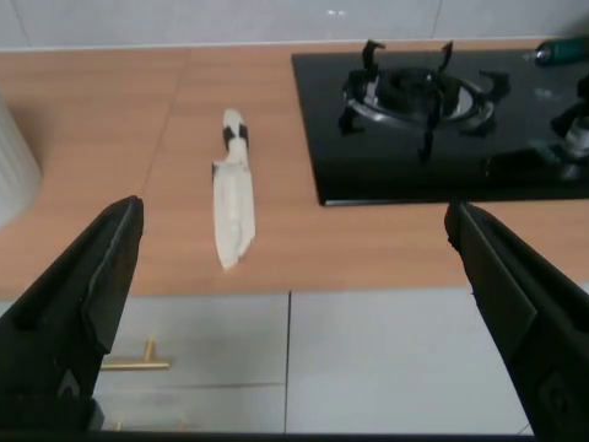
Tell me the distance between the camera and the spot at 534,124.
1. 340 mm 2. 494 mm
2.
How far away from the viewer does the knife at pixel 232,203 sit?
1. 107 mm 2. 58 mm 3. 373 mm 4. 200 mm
3.
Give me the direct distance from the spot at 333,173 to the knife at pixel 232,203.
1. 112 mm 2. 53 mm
1.
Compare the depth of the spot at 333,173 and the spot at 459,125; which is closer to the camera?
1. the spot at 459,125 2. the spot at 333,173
2.
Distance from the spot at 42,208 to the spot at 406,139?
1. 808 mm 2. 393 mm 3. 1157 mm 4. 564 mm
2.
